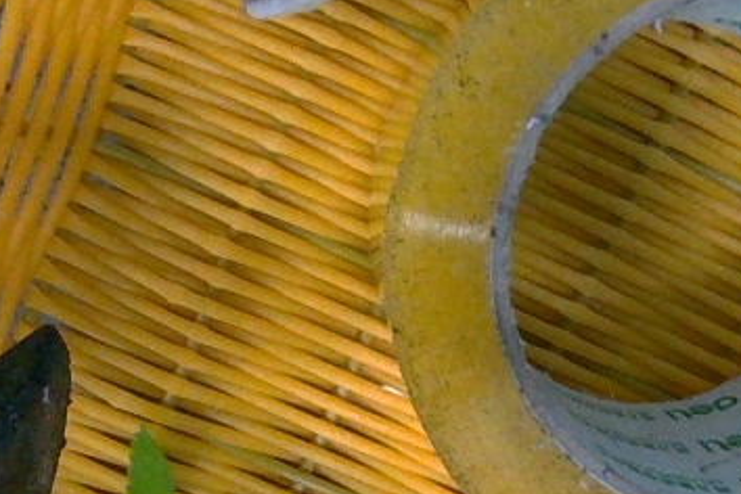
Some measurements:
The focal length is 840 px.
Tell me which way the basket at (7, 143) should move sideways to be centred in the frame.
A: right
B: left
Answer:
A: right
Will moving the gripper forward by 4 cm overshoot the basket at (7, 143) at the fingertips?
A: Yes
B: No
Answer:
B: No
